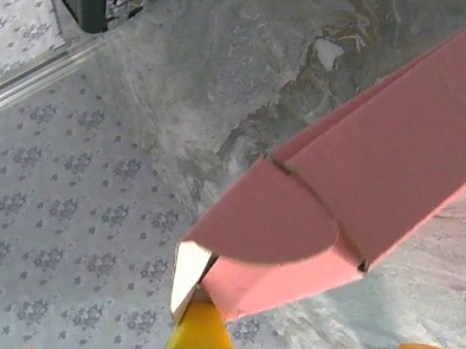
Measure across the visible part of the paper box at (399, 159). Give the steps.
Real size ≈ 3.1 cm
Opposite edges: (358, 96), (434, 212)
Size in pixels = √((434 − 358)² + (212 − 96)²) = 139 px
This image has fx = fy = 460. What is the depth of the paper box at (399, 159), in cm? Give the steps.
Depth = focal length × real size / size in pixels = 460 × 3.1 / 139 = 10.3 cm
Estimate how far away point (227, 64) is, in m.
0.369
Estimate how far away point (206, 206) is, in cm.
65.7
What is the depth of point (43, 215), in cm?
78.2
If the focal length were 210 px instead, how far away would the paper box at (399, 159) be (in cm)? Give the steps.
Depth = focal length × real size / size in pixels = 210 × 3.1 / 139 = 4.7 cm
